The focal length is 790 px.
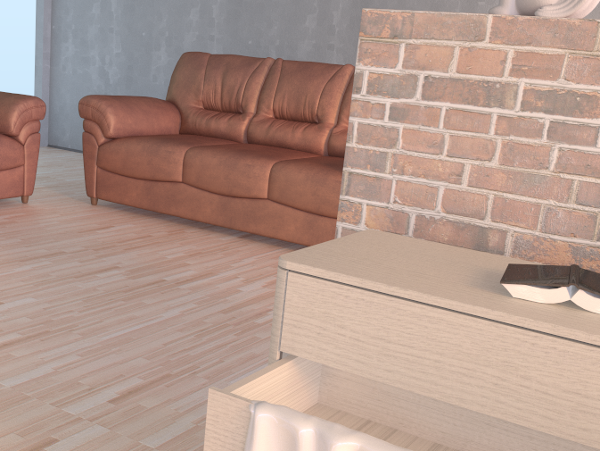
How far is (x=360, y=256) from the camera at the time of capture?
1.41 m

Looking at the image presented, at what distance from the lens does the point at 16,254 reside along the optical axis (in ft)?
11.4

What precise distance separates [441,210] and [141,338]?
132 cm

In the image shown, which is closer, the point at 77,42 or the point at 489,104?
the point at 489,104

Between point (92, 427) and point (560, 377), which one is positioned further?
point (92, 427)

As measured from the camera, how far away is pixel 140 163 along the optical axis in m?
4.48

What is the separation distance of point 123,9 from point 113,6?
0.11 metres

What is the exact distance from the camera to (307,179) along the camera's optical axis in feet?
13.0

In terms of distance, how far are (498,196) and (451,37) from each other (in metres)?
0.33

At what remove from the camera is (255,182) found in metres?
4.13

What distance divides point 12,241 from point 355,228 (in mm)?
2442

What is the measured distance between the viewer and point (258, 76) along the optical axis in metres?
4.94

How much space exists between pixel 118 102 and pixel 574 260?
3635 millimetres

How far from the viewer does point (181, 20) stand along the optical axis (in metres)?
6.37

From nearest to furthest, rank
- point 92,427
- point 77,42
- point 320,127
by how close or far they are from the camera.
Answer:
point 92,427 → point 320,127 → point 77,42

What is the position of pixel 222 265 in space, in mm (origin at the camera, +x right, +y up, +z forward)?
(-362, -187, 3672)

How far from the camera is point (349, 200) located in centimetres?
176

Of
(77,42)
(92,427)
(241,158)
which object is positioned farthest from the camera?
(77,42)

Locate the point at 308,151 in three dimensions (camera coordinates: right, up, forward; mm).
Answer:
(44, 429, 4648)

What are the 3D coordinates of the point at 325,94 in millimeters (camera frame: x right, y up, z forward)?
(148, 761, 4682)

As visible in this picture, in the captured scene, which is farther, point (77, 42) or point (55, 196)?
point (77, 42)

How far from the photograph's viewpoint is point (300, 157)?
4379mm

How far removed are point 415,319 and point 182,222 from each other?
135 inches
